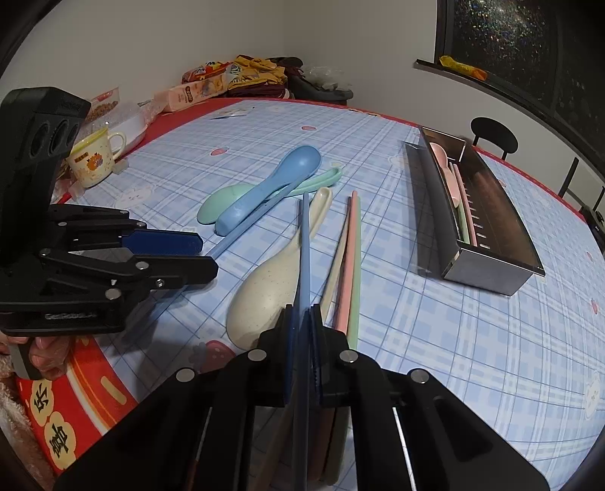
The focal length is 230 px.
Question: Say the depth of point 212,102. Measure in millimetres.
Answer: 607 millimetres.

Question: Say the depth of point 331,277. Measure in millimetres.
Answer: 158 millimetres.

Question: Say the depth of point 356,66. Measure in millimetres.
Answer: 913 millimetres.

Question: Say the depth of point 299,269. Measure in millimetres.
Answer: 153 millimetres.

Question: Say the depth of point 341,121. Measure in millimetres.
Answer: 400 millimetres.

